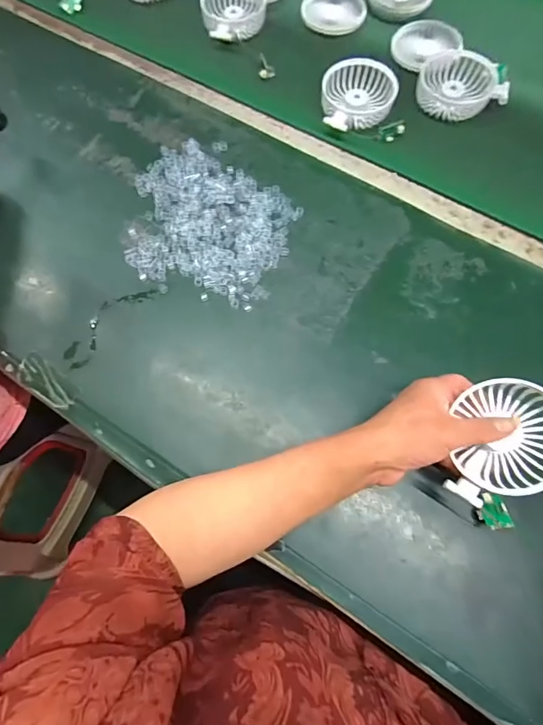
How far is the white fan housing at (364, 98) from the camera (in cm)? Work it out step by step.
Edge pixels: (320, 93), (398, 93)
Physical span ~ 9.7 cm
Span in the image = 398 - 320 = 78 px
Focal length ~ 420 px
Depth = focal length * physical span / span in the image = 420 * 9.7 / 78 = 52.2 cm
